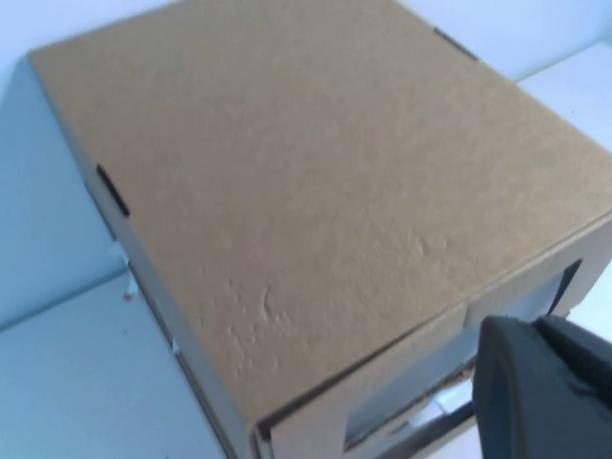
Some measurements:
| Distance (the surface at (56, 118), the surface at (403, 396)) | 30.0 centimetres |
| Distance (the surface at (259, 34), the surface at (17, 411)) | 36.9 centimetres |
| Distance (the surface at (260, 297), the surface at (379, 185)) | 10.4 centimetres |
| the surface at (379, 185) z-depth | 34.9 centimetres |
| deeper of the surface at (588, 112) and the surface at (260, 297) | the surface at (588, 112) |
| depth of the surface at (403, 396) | 34.7 centimetres |
